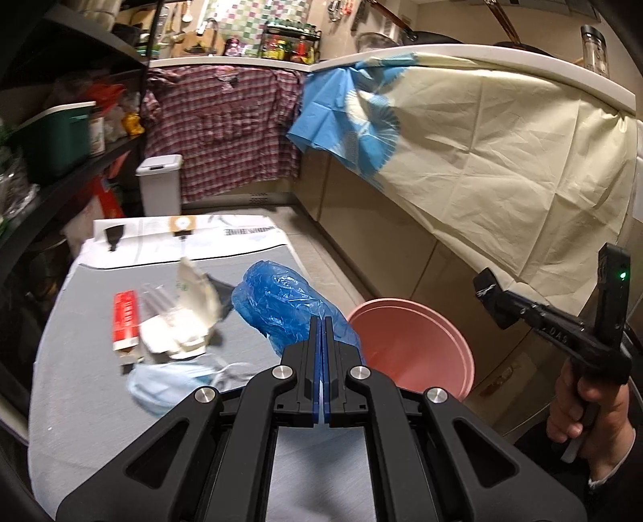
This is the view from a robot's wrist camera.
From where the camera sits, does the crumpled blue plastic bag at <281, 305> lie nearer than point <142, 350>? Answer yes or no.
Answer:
Yes
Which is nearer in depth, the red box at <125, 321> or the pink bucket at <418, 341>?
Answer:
The red box
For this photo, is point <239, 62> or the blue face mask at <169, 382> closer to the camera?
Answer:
The blue face mask at <169, 382>
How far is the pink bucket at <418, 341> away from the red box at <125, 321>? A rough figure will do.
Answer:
53 centimeters
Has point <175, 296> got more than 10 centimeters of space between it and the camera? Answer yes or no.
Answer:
Yes
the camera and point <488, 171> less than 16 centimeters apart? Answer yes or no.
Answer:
No
